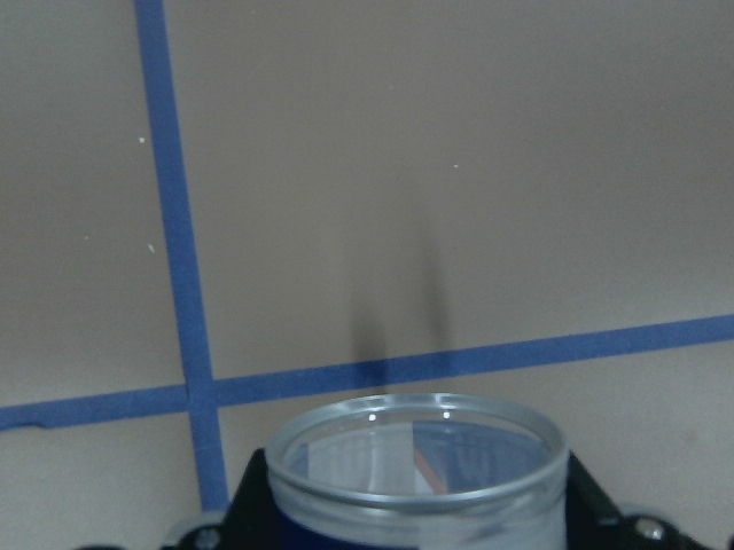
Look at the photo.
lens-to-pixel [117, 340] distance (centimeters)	18.9
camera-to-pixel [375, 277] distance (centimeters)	19.6
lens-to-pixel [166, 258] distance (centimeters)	19.0
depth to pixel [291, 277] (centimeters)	19.3
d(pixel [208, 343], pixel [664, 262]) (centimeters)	17.4
